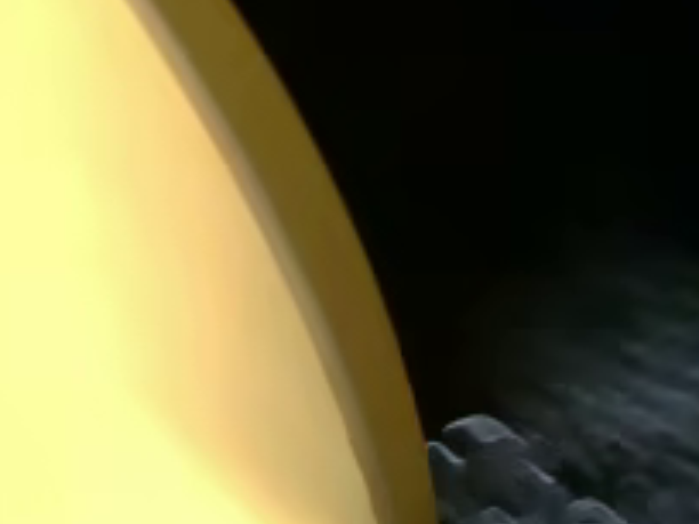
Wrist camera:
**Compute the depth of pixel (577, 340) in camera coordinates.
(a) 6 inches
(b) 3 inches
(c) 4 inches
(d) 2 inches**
(a) 6 inches

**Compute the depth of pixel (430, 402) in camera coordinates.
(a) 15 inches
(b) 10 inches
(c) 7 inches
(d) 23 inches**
(c) 7 inches

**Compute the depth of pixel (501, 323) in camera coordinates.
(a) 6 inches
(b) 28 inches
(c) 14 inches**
(a) 6 inches

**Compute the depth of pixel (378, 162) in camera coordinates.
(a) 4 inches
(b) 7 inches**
(b) 7 inches

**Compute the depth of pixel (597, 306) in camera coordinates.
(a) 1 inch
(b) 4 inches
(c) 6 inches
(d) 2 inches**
(c) 6 inches

